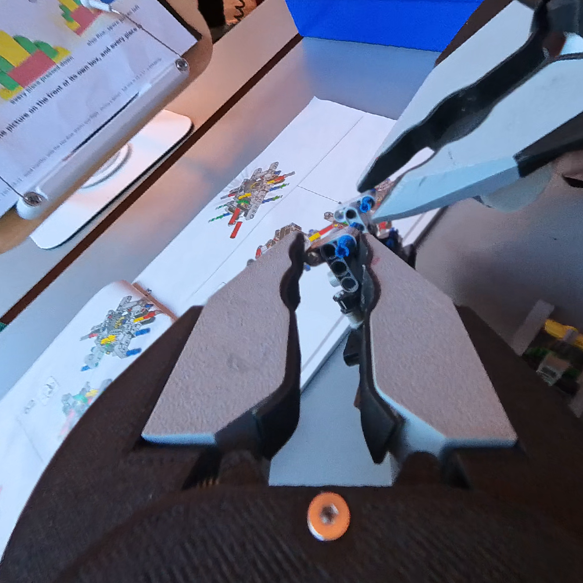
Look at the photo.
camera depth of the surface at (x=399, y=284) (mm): 99
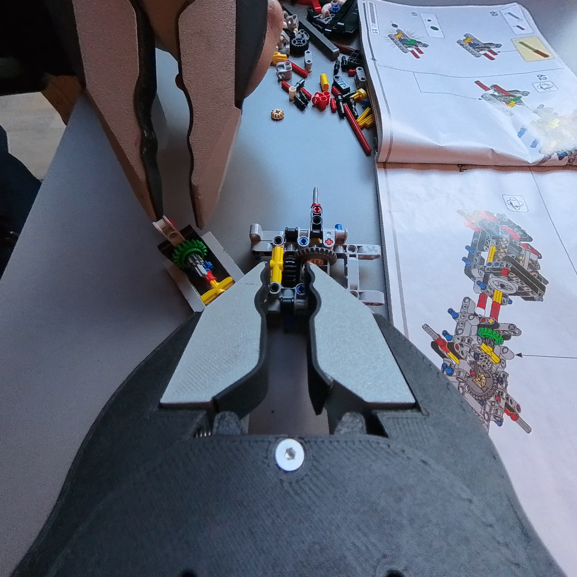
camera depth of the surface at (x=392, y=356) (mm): 77
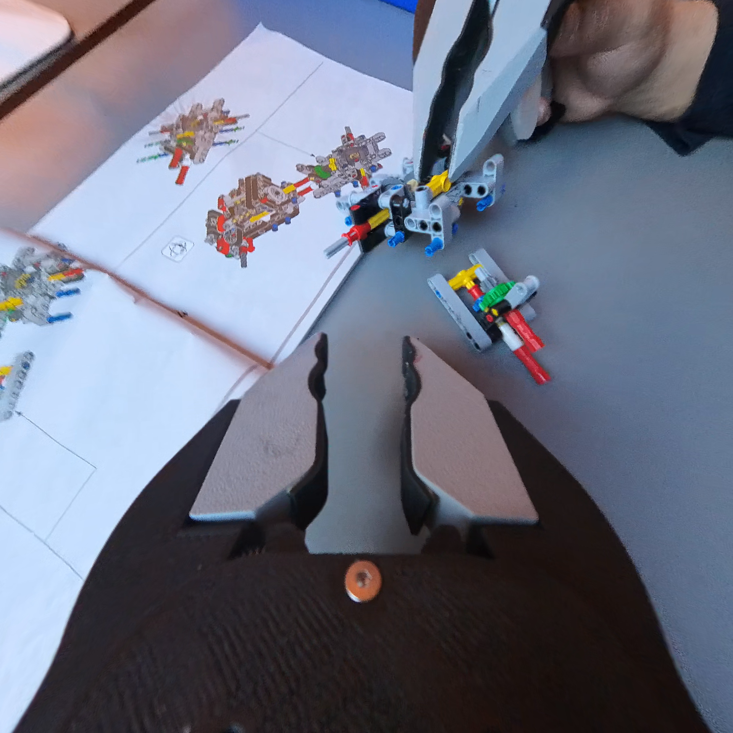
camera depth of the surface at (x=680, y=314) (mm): 196
